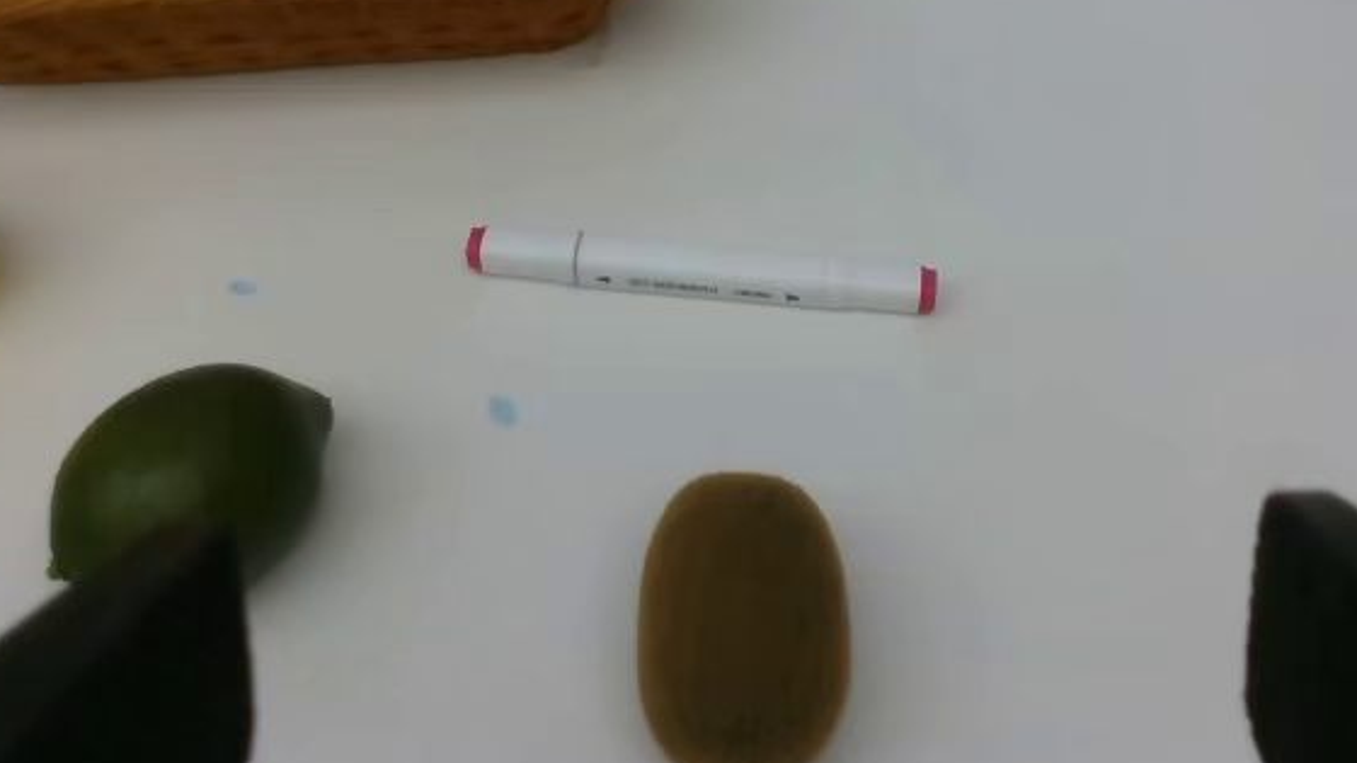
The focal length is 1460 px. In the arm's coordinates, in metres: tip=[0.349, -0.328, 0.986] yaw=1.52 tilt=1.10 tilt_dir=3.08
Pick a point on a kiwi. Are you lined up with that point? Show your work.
Kiwi: at (745, 618)
Where the gripper would land, going straight down: below the image
Offset right in the image ≈ 0.010 m
Offset up in the image ≈ 0.103 m
Image right, in the arm's axes = (cos(yaw), sin(yaw)) = (cos(1.52), sin(1.52)) = (0.051, 0.999)
Image up, in the arm's axes = (-sin(yaw), cos(yaw)) = (-0.999, 0.051)
Move = offset right * image right + offset up * image up = 0.010 * (0.051, 0.999) + 0.103 * (-0.999, 0.051) = (-0.102, 0.015) m
Goal = tip + move = (0.349, -0.328) + (-0.102, 0.015) = (0.247, -0.313) m
Distance to move = sqrt((-0.102)^2 + 0.015^2) = 0.103 m
Lined up (within 0.02 m)? 0.103 >= 0.02, so no
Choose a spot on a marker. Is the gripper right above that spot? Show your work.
Marker: at (696, 272)
Where the gripper would land, going straight down: below the image
Offset right in the image ≈ 0.000 m
Offset up in the image ≈ 0.239 m
Image right, in the arm's axes = (cos(yaw), sin(yaw)) = (cos(1.52), sin(1.52)) = (0.051, 0.999)
Image up, in the arm's axes = (-sin(yaw), cos(yaw)) = (-0.999, 0.051)
Move = offset right * image right + offset up * image up = 0.000 * (0.051, 0.999) + 0.239 * (-0.999, 0.051) = (-0.239, 0.012) m
Goal = tip + move = (0.349, -0.328) + (-0.239, 0.012) = (0.110, -0.316) m
Distance to move = sqrt((-0.239)^2 + 0.012^2) = 0.239 m
Lined up (within 0.02 m)? 0.239 >= 0.02, so no
